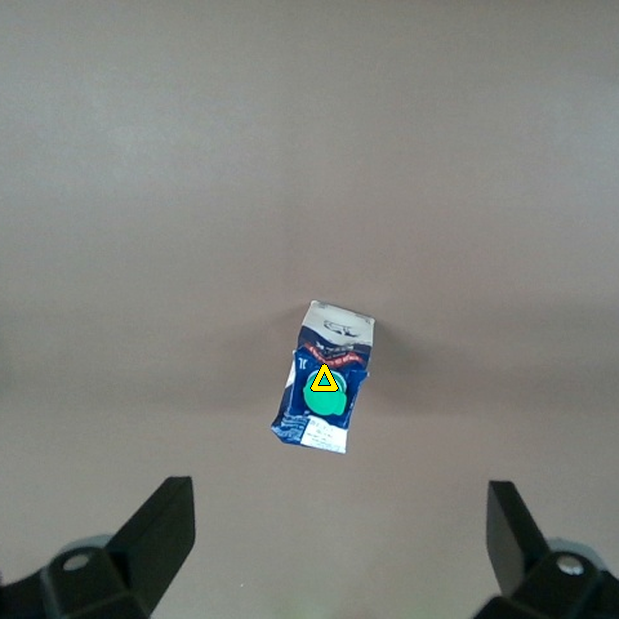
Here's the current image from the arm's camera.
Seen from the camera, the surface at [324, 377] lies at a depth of 386 mm.
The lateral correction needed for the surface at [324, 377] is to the left.
